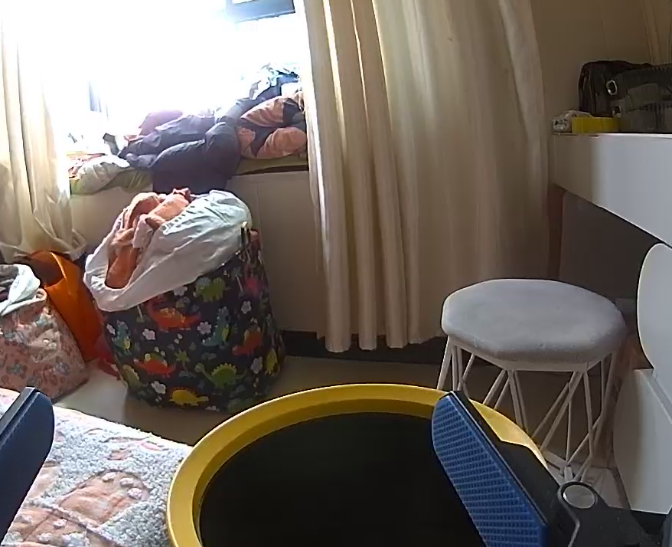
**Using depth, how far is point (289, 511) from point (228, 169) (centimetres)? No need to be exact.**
126 cm

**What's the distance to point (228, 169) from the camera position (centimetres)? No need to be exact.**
149 cm

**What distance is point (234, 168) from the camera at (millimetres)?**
1507 mm

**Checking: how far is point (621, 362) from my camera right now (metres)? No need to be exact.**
0.73 m

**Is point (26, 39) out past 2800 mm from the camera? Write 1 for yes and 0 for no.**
0

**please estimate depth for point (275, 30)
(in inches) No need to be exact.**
81 in

